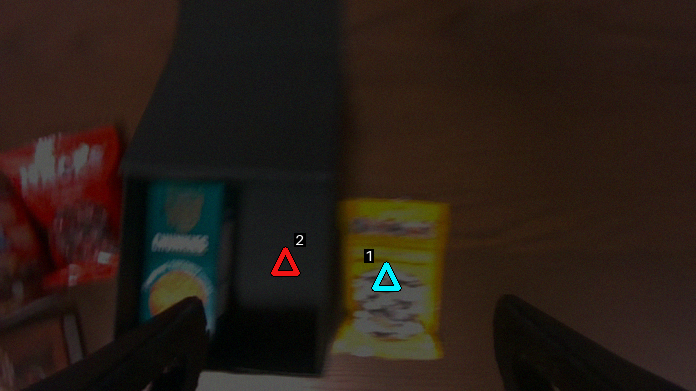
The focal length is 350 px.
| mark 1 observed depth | 37.3cm |
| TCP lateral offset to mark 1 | 4.2cm right |
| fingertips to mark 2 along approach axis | 25.7cm |
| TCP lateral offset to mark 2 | 6.9cm left |
